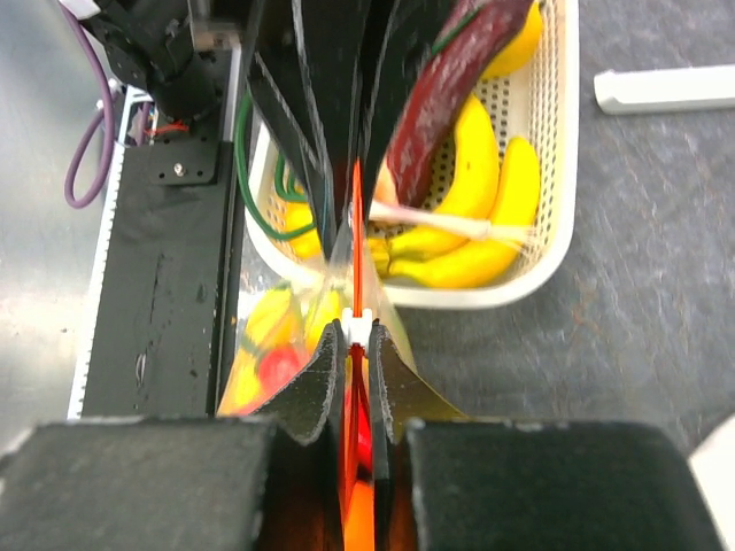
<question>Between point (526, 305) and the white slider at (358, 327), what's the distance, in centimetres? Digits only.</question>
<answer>28.4</answer>
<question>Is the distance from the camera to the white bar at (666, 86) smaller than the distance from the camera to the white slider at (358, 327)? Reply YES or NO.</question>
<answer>NO.</answer>
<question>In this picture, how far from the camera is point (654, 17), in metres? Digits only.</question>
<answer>0.458</answer>
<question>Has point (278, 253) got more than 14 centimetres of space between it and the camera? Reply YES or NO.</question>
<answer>YES.</answer>
